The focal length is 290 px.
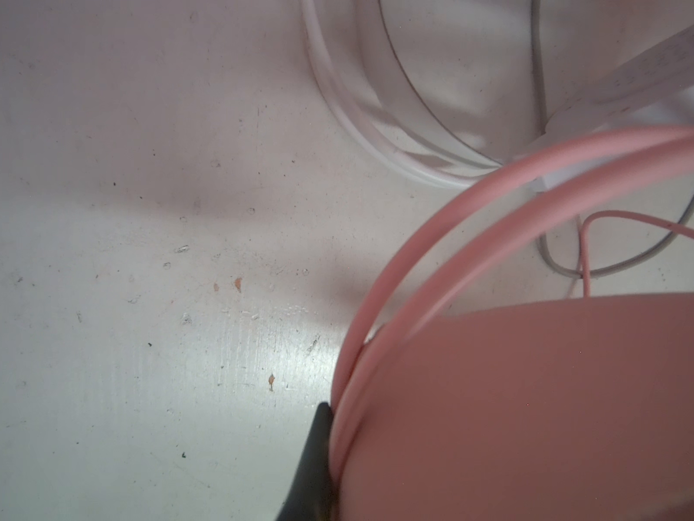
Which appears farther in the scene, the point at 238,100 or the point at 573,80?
the point at 573,80

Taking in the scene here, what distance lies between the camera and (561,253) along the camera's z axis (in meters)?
0.219

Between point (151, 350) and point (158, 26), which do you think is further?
point (151, 350)

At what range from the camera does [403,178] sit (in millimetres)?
180

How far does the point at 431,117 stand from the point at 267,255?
0.125 m

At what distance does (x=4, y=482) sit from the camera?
0.528ft

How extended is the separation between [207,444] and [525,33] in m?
0.311

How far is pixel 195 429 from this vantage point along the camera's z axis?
0.181 metres

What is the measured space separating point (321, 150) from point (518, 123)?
0.426 feet

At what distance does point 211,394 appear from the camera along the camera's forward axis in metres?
0.179

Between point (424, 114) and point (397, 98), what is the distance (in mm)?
19

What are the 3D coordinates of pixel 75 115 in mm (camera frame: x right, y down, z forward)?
(-133, -66, 136)

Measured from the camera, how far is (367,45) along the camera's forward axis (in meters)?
0.160

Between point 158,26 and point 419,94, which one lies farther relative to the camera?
point 419,94

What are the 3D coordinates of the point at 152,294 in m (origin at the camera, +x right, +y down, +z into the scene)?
(-0.110, 0.018, 0.160)

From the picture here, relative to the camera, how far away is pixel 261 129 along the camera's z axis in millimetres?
156

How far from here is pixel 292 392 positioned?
0.628 feet

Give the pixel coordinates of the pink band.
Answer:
(549, 405)
